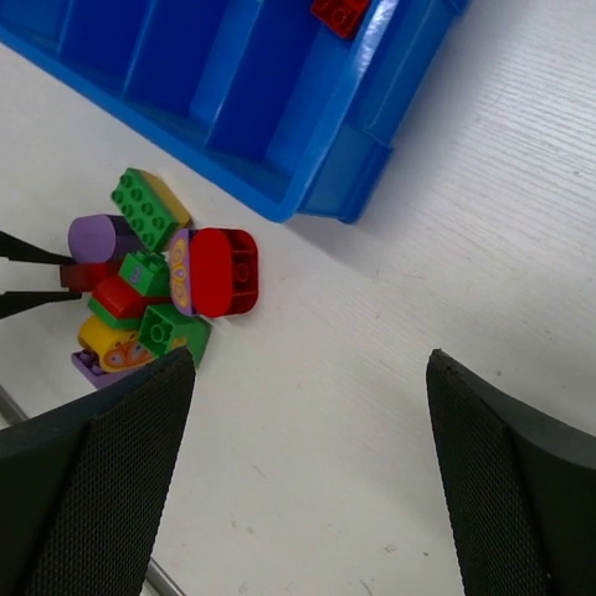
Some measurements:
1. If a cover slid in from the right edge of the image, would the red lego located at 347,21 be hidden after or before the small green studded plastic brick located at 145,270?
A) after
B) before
B)
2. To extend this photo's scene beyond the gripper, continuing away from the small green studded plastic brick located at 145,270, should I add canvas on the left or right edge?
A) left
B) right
B)
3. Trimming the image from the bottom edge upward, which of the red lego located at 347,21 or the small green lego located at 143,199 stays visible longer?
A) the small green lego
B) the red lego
B)
